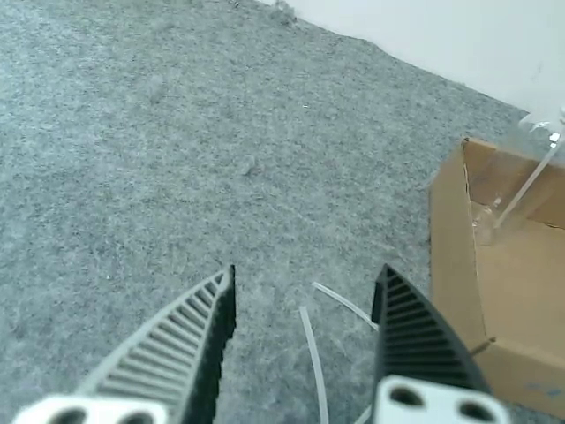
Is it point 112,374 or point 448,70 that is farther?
point 448,70

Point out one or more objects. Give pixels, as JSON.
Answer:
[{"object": "box wall", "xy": [454, 256]}]

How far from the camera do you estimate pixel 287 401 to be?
194mm

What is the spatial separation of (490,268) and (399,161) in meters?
0.110

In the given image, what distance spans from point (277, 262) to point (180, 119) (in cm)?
14.2

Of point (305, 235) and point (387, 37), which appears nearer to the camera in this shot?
point (305, 235)

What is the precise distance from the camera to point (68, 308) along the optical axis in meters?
0.207

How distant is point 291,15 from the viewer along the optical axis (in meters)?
0.467

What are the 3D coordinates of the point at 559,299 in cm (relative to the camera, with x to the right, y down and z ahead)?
(19.5, 5.8, 27.9)

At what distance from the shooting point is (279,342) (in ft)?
0.691

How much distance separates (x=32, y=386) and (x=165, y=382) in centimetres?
14.3

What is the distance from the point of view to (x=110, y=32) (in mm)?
365

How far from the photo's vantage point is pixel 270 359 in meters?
0.204

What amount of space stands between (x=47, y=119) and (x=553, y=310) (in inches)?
14.81

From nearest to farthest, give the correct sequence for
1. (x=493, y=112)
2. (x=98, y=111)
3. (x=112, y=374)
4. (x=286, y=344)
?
(x=112, y=374), (x=286, y=344), (x=98, y=111), (x=493, y=112)

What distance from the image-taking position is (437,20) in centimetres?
45.0

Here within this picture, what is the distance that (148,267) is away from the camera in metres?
0.224

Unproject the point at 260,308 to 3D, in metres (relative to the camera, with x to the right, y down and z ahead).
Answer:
(-0.012, 0.051, 0.222)
